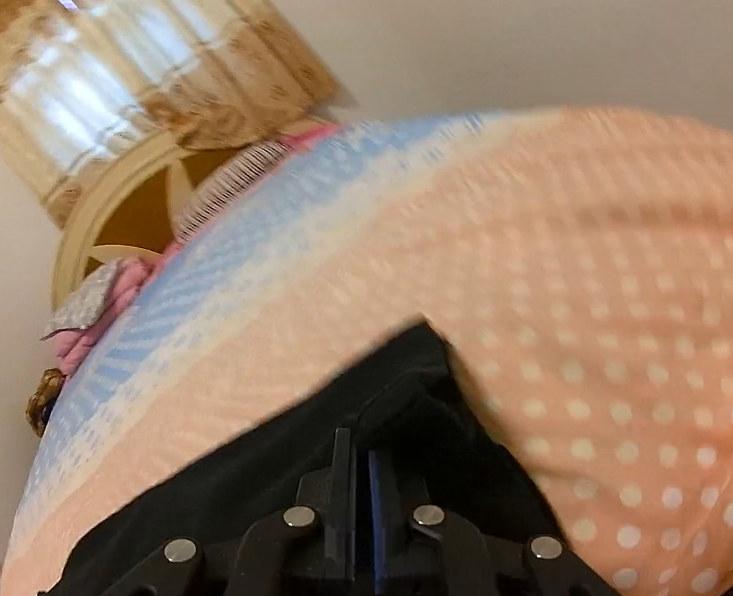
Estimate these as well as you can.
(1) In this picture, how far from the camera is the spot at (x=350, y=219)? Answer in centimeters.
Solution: I'd estimate 49.4 centimeters.
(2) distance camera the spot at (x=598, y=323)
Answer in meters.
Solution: 0.166 meters.
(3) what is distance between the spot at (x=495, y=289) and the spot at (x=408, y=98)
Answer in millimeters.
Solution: About 1918 millimeters, straight-line.
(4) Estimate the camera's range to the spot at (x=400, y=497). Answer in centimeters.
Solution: Maybe 8.6 centimeters.
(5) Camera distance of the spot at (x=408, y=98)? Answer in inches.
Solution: Close to 71.8 inches.
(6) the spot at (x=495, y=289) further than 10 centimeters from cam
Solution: yes
